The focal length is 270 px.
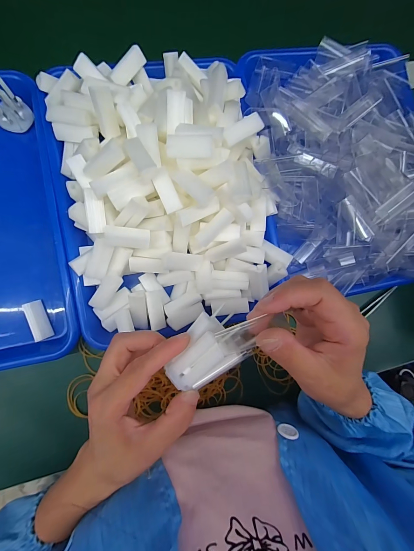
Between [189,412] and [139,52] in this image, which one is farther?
[139,52]

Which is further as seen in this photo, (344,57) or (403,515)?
(344,57)

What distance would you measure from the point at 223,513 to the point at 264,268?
0.725ft

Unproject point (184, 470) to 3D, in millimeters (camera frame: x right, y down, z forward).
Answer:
(-20, 172, 234)

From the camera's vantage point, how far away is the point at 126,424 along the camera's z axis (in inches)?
7.97

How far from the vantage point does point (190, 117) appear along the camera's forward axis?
28.3cm

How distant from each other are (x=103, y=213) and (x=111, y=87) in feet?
0.406

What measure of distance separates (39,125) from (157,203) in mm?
168

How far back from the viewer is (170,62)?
0.309 metres

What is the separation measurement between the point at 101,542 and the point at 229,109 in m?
0.410

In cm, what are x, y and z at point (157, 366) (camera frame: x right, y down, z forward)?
(-3.7, 6.7, 19.6)

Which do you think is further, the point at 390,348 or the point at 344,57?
the point at 390,348

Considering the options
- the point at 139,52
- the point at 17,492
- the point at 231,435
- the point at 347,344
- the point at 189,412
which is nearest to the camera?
the point at 347,344

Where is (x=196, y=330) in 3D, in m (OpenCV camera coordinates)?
(-0.008, 0.044, 0.211)

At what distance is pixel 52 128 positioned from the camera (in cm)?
29.2

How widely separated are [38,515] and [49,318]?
187mm

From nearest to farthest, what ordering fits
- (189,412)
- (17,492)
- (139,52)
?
(189,412)
(139,52)
(17,492)

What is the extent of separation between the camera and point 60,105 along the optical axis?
288 millimetres

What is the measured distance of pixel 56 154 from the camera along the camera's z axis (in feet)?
0.990

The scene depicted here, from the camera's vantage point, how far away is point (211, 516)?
0.655 ft

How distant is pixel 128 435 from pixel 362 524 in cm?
18.2

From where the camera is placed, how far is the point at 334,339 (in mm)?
186

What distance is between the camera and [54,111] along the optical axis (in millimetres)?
287
